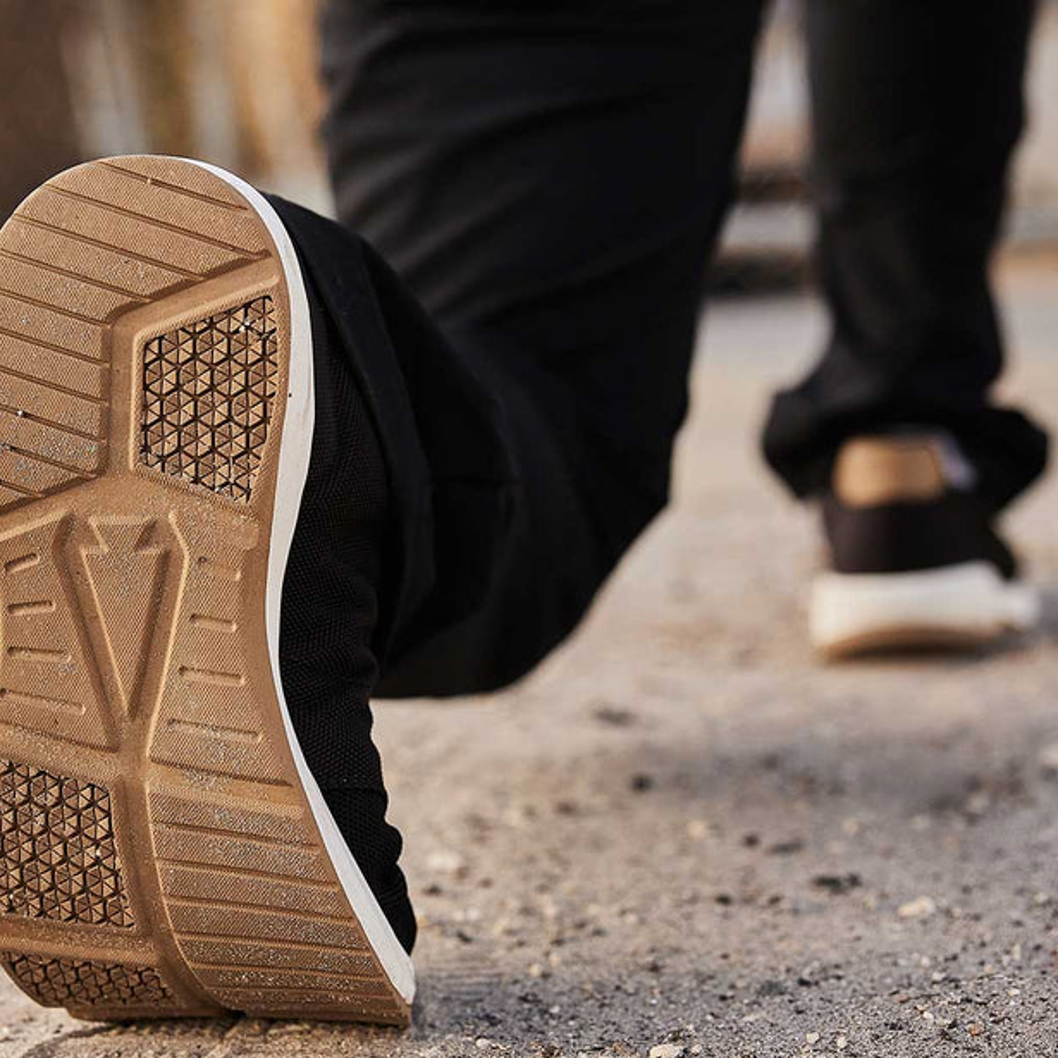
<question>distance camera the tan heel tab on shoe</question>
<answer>115.8 cm</answer>
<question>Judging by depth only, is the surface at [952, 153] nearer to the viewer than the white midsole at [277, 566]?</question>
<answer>No</answer>
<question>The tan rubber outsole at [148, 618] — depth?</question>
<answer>68.1 cm</answer>
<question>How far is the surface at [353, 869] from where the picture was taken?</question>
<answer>68.9 cm</answer>
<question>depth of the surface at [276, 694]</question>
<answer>67.9 cm</answer>
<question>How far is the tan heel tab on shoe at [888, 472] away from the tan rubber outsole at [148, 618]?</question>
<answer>55.3 cm</answer>
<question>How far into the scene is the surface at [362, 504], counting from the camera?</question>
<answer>70.4 cm</answer>
